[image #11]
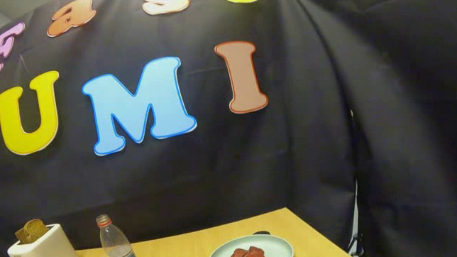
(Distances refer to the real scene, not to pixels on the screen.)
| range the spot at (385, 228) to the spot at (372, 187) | 7.1 inches |
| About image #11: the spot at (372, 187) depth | 26.5 inches |
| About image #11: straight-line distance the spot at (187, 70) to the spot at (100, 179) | 20.2 inches |
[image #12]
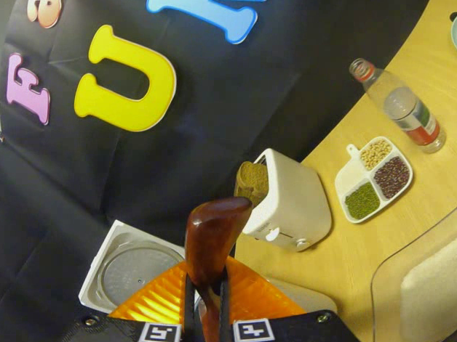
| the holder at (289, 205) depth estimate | 16.5 inches |
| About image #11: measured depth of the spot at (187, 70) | 29.4 inches |
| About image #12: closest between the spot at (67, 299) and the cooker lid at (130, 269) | the cooker lid at (130, 269) |
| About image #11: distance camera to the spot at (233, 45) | 30.8 inches |
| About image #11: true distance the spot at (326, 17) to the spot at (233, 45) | 16.3 inches |
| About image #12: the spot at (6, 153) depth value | 30.8 inches |
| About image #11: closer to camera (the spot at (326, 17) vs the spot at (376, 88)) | the spot at (376, 88) |
